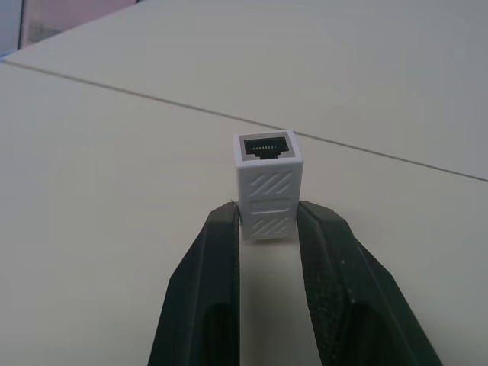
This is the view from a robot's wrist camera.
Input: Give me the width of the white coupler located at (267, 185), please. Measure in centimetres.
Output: 1.9
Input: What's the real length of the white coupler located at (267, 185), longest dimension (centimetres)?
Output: 3.7
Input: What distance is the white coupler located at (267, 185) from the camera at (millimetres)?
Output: 92
